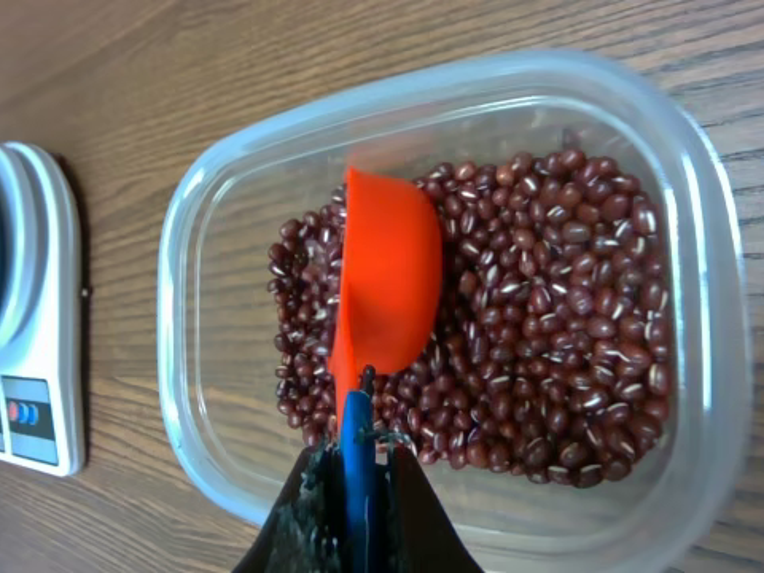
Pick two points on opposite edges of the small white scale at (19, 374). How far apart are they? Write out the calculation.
Physical span ≈ 21.7 cm
Edge pixels: (15, 142), (19, 463)
Apparent span = sqrt((19 - 15)^2 + (463 - 142)^2) = 321 px
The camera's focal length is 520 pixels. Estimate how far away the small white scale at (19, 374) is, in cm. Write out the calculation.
Distance from the camera = focal length * physical span / apparent span = 520 * 21.7 / 321 = 35.2 cm
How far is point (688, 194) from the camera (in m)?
0.09
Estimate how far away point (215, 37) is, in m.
0.28
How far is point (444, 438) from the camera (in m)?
0.16
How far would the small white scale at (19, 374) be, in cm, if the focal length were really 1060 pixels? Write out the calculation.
Distance from the camera = focal length * physical span / apparent span = 1060 * 21.7 / 321 = 71.7 cm
